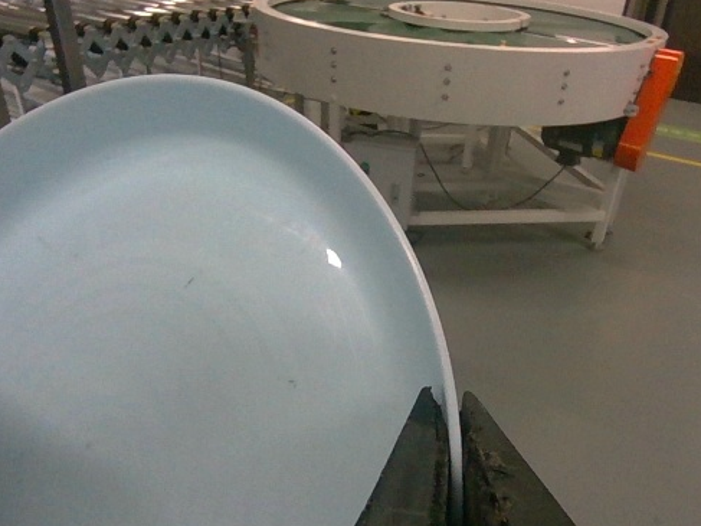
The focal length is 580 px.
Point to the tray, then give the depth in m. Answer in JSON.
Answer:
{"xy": [169, 352], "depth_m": 0.131}

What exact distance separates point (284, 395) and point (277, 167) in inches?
2.05

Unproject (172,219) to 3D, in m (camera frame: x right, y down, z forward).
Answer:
(-0.044, -0.010, 0.145)

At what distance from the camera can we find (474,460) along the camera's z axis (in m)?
0.077

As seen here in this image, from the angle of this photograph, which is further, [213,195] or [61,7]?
[61,7]

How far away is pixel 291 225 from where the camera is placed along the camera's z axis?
0.131 meters

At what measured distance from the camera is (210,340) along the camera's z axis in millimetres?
128

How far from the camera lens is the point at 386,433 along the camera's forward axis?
4.12 inches

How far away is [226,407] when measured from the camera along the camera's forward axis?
122mm

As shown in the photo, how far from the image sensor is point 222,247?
136 mm

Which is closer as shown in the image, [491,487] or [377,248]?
[491,487]

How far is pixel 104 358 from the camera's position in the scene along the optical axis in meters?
0.138

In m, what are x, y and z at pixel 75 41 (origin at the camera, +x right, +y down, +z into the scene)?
(-0.585, -0.473, 1.283)

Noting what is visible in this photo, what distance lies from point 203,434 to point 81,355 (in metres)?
0.040

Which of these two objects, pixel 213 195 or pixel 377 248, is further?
pixel 213 195

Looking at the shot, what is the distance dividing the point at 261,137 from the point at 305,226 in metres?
0.025

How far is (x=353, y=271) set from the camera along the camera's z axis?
0.397ft

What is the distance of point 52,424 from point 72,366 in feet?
0.044
